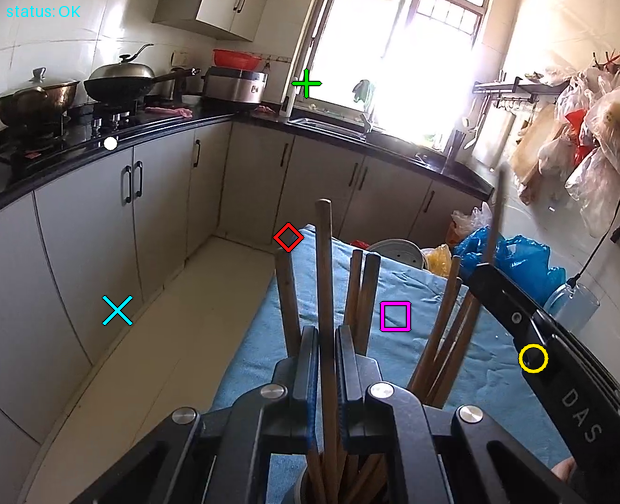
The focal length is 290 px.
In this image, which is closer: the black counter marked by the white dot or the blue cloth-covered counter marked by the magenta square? The blue cloth-covered counter.
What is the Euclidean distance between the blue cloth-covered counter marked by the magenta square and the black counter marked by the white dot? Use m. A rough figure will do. Approx. 0.86 m.
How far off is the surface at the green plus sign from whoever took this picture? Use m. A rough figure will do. Approx. 1.78 m.
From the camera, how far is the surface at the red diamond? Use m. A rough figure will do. Approx. 1.68 m.
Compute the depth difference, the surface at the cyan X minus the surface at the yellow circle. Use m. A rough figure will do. Approx. 0.84 m.
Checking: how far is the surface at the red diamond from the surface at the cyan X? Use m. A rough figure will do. Approx. 1.04 m.
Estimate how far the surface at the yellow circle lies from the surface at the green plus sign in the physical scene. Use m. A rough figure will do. Approx. 2.11 m.
